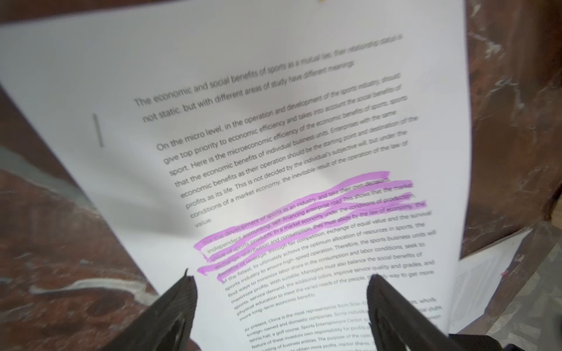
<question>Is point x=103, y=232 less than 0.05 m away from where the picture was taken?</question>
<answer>no</answer>
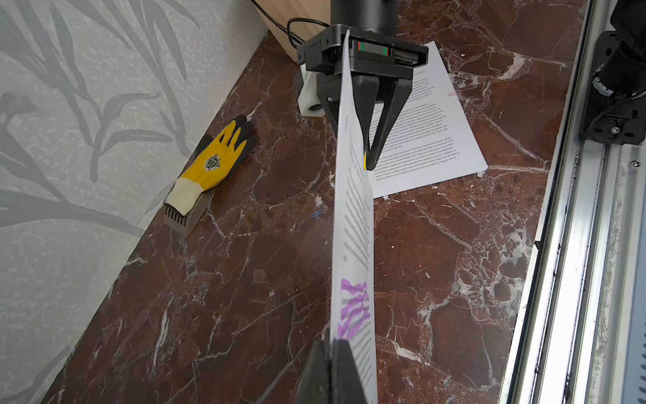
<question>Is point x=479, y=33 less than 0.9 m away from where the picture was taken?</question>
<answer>yes</answer>
